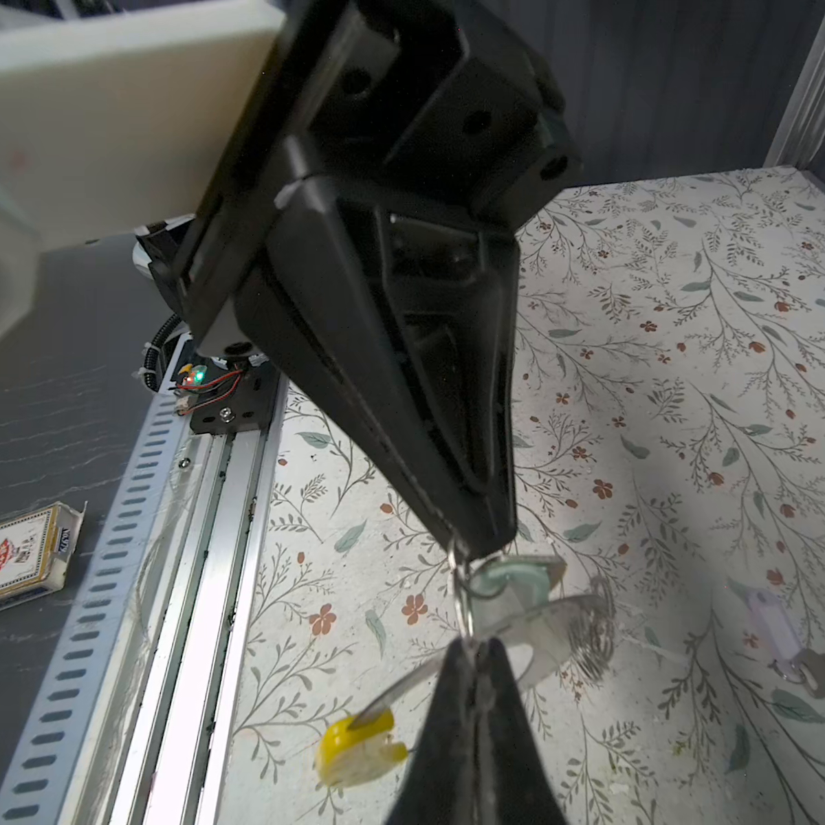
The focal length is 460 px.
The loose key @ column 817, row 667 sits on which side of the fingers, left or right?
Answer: Right.
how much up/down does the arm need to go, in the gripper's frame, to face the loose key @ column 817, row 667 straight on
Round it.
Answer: Down 0.19 meters.
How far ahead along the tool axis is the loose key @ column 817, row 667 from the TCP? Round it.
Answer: 0.13 meters.
